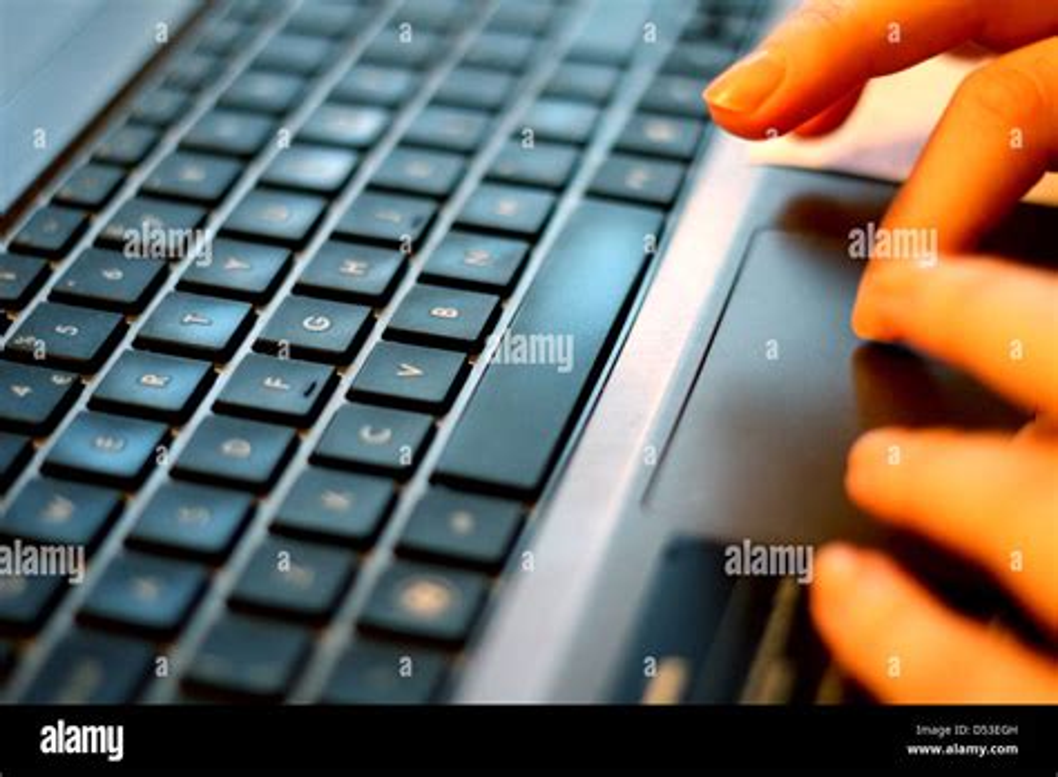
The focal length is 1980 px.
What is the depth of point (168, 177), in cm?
52.7
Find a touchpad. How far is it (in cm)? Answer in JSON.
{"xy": [795, 400], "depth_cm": 47.6}
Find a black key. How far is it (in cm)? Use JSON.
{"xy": [572, 315], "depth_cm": 48.7}
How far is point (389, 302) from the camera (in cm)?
48.9
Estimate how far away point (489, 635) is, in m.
0.415
